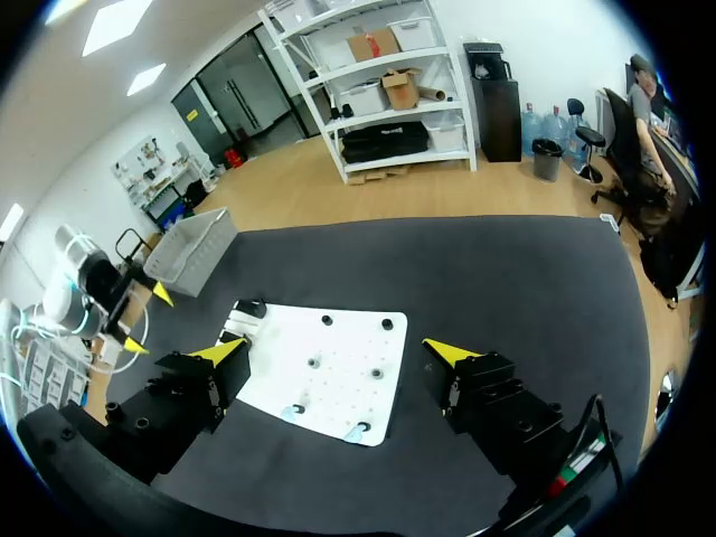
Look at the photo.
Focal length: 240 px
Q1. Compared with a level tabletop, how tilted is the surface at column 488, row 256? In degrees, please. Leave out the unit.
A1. 0

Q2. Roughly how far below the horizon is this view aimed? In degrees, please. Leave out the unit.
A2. 47

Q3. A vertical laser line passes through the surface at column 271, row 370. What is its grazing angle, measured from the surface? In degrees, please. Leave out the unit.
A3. 89

